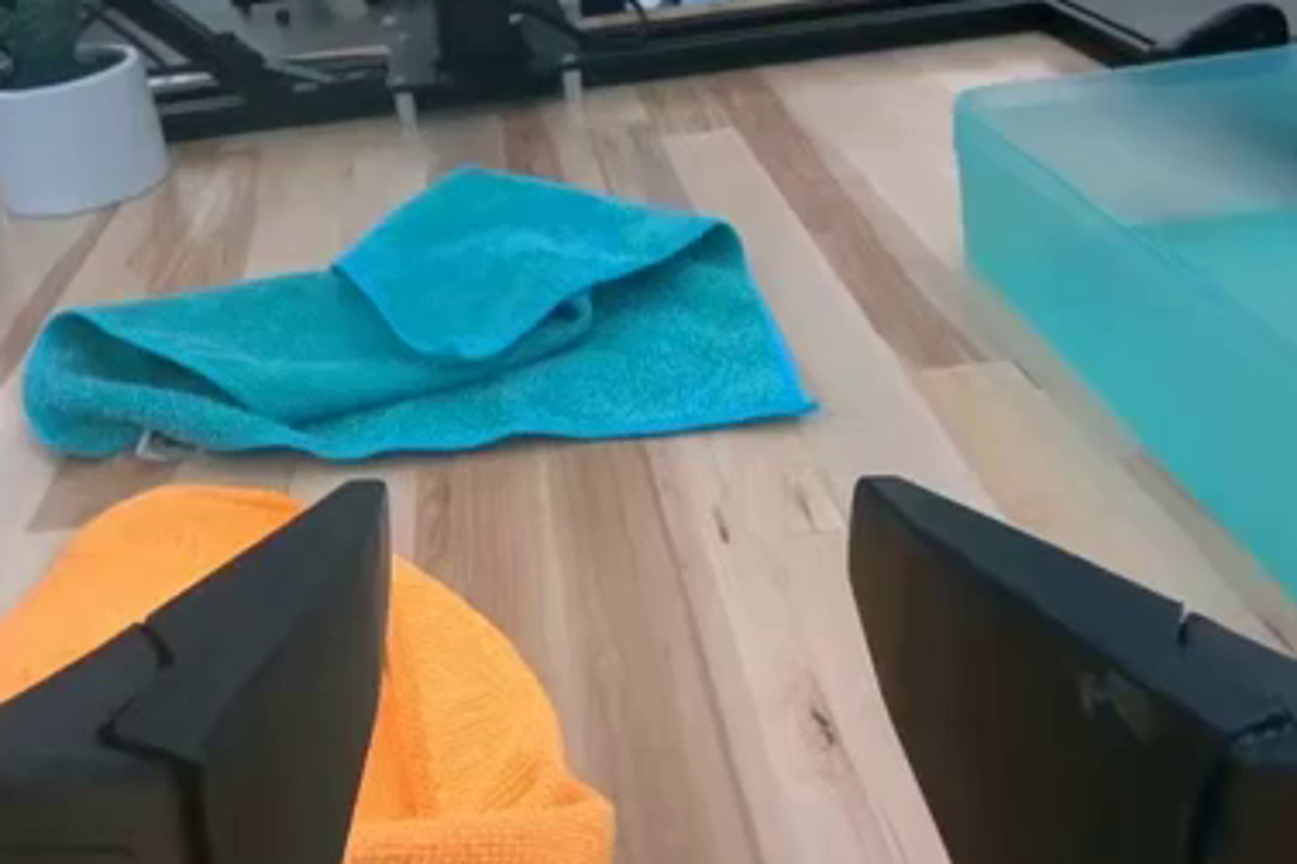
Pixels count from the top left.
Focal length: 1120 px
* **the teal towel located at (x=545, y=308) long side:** 11.0 inches.
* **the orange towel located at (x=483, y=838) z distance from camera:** 8.3 inches.
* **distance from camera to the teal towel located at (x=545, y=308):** 16.6 inches.
